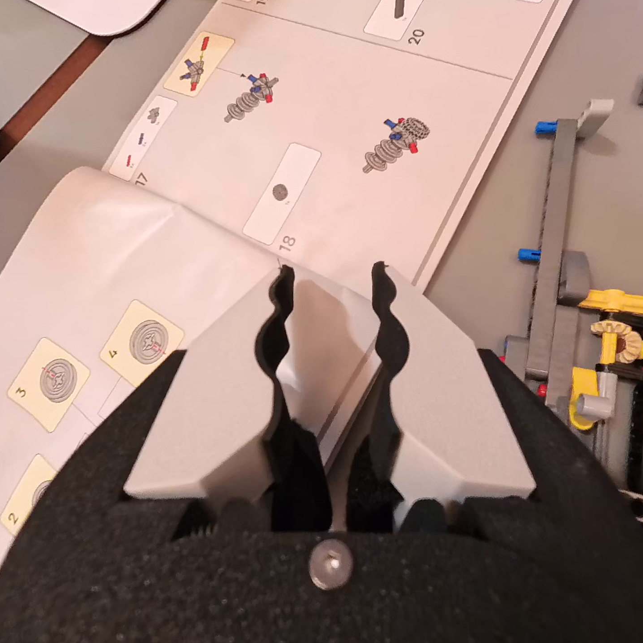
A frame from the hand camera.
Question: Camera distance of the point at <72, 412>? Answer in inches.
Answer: Depth: 6.9 in.

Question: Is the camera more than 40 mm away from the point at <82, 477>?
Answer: Yes

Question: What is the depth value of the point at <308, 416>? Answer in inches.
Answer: It's roughly 6.0 in from the lens.

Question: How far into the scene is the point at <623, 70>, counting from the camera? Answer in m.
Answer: 0.164 m, roughly.

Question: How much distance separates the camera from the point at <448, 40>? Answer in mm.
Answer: Close to 183 mm.

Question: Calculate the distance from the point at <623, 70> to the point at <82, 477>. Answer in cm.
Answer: Straight line: 25.8 cm.

